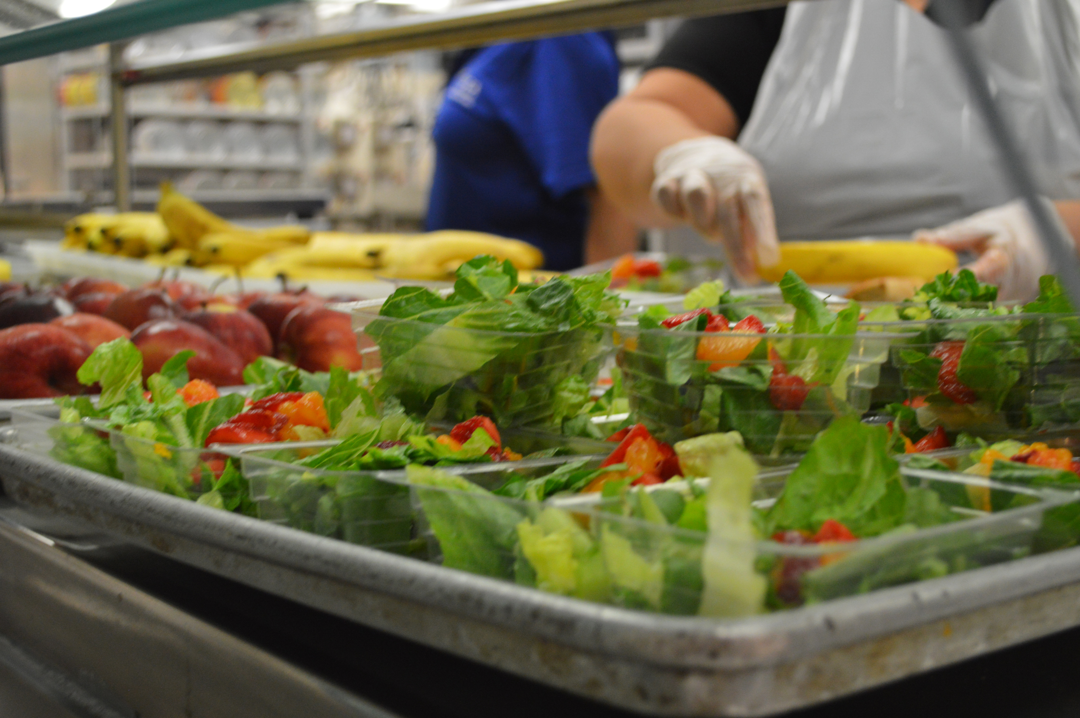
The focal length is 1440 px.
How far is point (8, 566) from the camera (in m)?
0.668
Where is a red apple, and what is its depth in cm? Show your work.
Pixel: (181, 340)
Edge pixels: (133, 331), (243, 372)
Size in pixels = sqrt((243 - 133)^2 + (372 - 331)^2) = 117 px
Actual size: about 6.3 cm
Distance from the camera = focal length * actual size / size in pixels = 1440 * 6.3 / 117 = 77.5 cm
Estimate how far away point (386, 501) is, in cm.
54.8
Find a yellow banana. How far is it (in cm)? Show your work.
Pixel: (858, 261)
Edge pixels: (758, 270), (955, 259)
Size in pixels = sqrt((955 - 758)^2 + (270 - 259)^2) = 197 px
Actual size: about 13.3 cm
Distance from the camera = focal length * actual size / size in pixels = 1440 * 13.3 / 197 = 97.2 cm
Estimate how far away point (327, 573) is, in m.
0.532
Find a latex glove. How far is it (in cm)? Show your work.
Pixel: (719, 199)
Edge pixels: (672, 145), (777, 261)
Size in pixels = sqrt((777 - 672)^2 + (261 - 145)^2) = 156 px
Actual size: about 11.4 cm
Distance from the camera = focal length * actual size / size in pixels = 1440 * 11.4 / 156 = 105.2 cm
